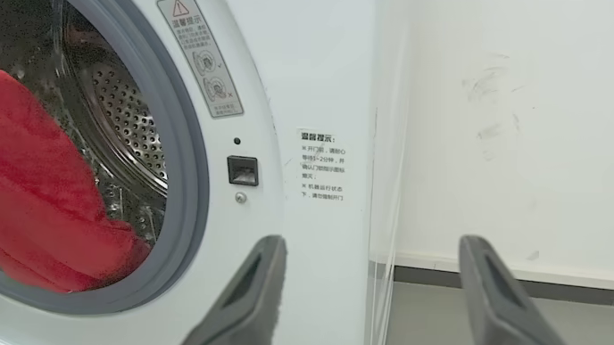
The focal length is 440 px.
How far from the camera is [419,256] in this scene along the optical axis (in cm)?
95.6

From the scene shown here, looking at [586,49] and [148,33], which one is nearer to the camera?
[148,33]

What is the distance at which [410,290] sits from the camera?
3.162 feet

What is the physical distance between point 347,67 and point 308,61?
0.95 inches

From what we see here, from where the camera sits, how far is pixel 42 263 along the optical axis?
37.8 centimetres

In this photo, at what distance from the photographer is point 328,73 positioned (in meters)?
0.276

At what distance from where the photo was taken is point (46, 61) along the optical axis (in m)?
0.751

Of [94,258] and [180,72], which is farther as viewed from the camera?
[94,258]

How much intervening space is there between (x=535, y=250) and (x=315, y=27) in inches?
31.82

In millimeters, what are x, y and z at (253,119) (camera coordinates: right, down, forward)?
(-36, -37, 320)

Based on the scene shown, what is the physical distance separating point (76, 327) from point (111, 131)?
0.426m

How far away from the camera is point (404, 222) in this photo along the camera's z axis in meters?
0.935

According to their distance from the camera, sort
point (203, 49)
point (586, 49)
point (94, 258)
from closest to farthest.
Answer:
point (203, 49) → point (94, 258) → point (586, 49)

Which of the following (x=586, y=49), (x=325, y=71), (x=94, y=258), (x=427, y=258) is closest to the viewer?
(x=325, y=71)

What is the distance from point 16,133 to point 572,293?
993 mm

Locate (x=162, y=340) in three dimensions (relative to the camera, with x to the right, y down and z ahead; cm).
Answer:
(-13.9, 16.3, 42.9)

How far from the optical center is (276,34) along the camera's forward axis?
27.6cm

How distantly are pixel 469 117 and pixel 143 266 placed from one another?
660 mm

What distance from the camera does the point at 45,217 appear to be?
355 mm

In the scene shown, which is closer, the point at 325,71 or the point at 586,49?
the point at 325,71

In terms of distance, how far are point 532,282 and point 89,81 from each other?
0.933m

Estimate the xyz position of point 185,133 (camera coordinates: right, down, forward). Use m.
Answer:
(-0.087, -0.028, 0.337)

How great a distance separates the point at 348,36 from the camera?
265 mm
